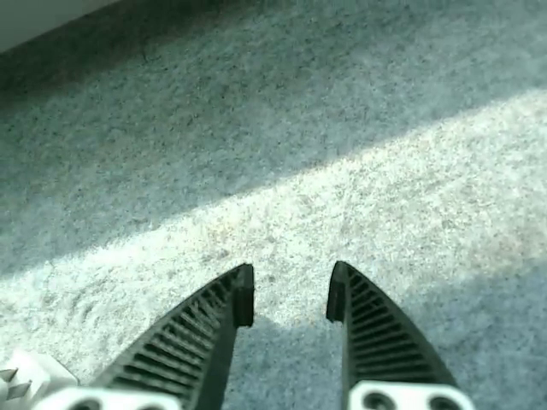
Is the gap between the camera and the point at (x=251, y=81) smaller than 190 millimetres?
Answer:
No
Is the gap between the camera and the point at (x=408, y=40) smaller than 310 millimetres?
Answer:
Yes
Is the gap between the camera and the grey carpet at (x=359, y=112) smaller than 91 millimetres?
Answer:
No
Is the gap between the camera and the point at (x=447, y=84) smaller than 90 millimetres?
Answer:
No
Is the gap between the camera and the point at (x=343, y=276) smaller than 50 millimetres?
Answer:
No
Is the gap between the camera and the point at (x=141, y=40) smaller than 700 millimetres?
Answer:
Yes
